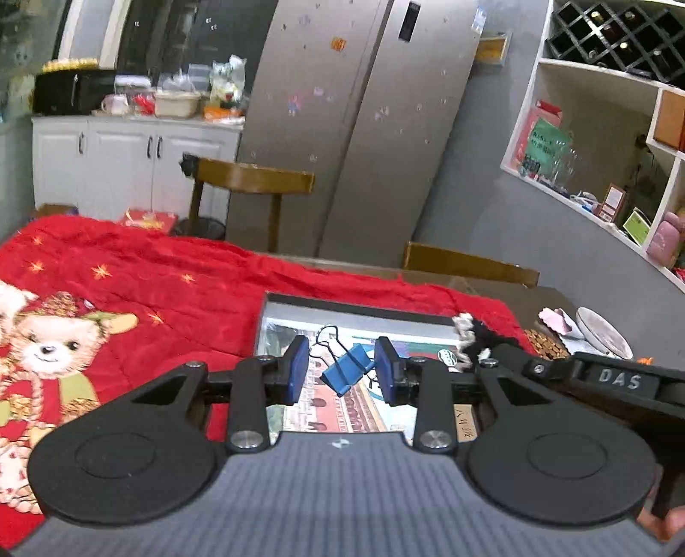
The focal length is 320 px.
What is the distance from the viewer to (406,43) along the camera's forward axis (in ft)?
3.632

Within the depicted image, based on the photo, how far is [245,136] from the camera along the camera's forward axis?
3.910 feet

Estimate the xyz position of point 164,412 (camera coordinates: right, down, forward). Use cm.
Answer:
(-4.3, 3.4, 6.3)

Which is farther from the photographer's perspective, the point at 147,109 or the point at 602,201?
the point at 147,109

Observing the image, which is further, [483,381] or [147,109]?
[147,109]

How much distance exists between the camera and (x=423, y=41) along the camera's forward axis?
3.655ft

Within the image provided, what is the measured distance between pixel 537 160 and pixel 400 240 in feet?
2.656

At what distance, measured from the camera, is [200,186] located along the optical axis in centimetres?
102.3

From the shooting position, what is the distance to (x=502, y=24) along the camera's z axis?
1080 mm

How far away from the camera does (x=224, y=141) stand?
4.893ft

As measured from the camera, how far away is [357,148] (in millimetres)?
1337

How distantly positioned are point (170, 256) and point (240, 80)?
154.4 cm

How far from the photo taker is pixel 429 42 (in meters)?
1.118

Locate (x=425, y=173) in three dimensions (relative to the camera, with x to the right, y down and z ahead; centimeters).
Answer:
(40.4, -47.1, 148.0)

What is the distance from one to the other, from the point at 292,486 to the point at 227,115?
185.0 cm

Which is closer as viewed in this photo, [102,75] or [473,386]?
[473,386]

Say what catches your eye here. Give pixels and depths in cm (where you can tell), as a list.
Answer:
- black scrunchie (481, 338): 18.0 cm
- shallow black box (342, 302)
- red blanket (180, 287): 39.6 cm

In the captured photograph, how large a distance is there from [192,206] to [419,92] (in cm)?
106.9
